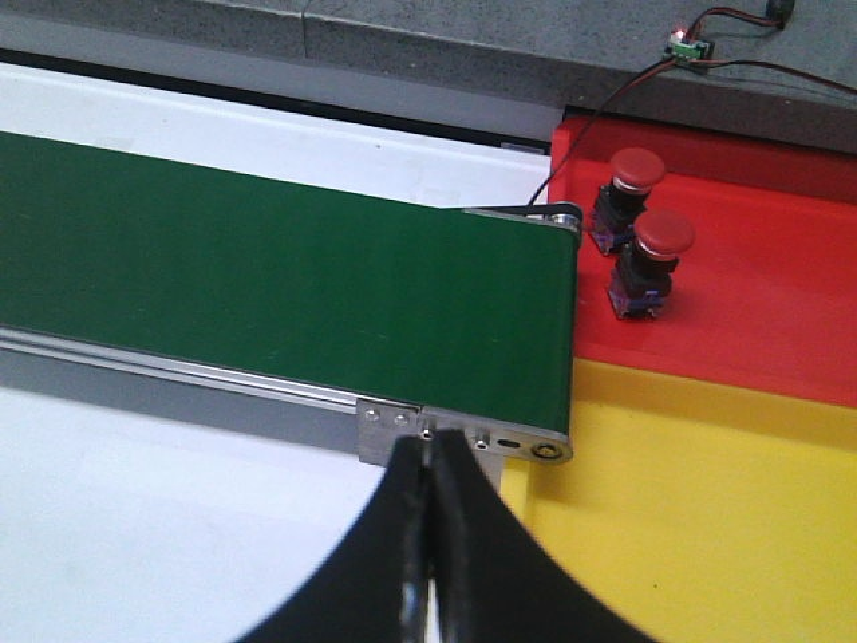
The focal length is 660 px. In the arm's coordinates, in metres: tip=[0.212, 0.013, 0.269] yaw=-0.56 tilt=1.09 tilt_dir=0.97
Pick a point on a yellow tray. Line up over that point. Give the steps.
Yellow tray: at (696, 496)
Going straight down, the gripper lands: below the picture
Gap right in the picture: about 0.171 m
Gap up in the picture: about 0.121 m
Picture right, in the arm's axes = (cos(yaw), sin(yaw)) = (cos(-0.56), sin(-0.56)) = (0.847, -0.531)
Picture up, in the arm's axes = (-sin(yaw), cos(yaw)) = (0.531, 0.847)
Move = gap right * picture right + gap up * picture up = 0.171 * (0.847, -0.531) + 0.121 * (0.531, 0.847) = (0.209, 0.012) m
New position = tip + move = (0.212, 0.013) + (0.209, 0.012) = (0.421, 0.025) m
Distance to move = sqrt(0.209^2 + 0.012^2) = 0.209 m
Already lined up (within 0.02 m)? 0.209 >= 0.02, so no
